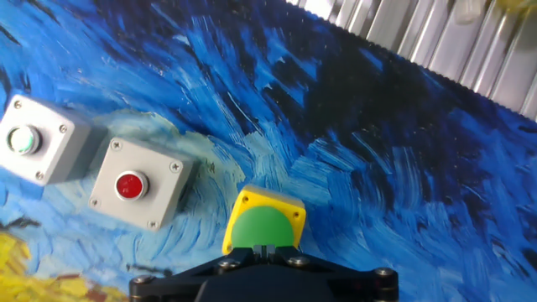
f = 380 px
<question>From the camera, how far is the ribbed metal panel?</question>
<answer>about 43.6cm</answer>
